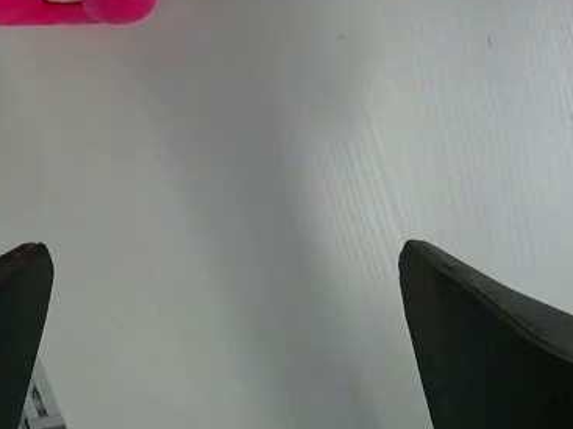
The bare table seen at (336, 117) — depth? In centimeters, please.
around 38.2 cm
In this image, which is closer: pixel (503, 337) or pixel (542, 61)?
pixel (503, 337)
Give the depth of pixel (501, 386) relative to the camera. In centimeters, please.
around 10.0 cm
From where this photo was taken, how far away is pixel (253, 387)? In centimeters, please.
around 43.9 cm
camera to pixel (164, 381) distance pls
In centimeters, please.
around 44.0 cm
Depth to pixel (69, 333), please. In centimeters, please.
around 43.2 cm
